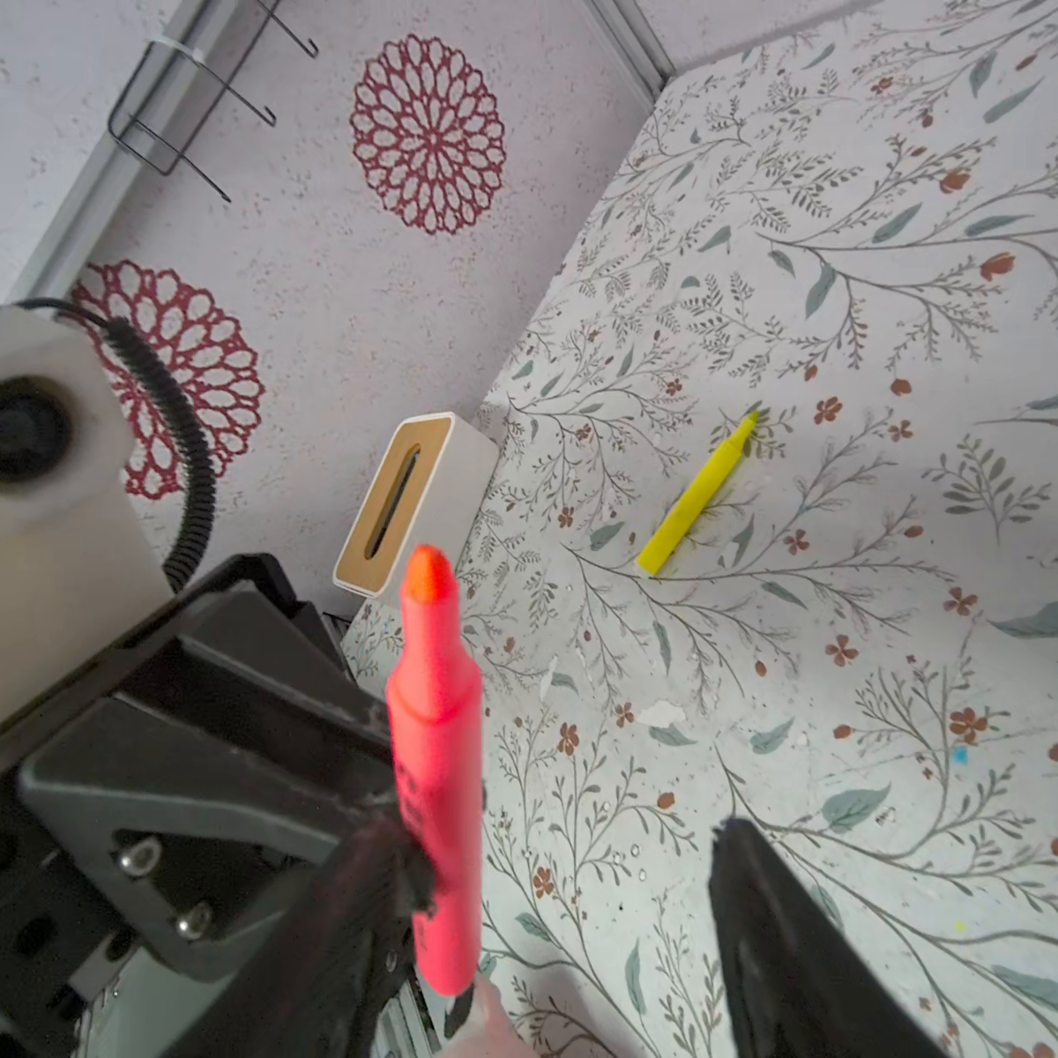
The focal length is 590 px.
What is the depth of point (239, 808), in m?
0.106
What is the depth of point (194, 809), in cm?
10.7
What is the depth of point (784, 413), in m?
0.372
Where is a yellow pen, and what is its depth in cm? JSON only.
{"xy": [728, 453], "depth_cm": 37.7}
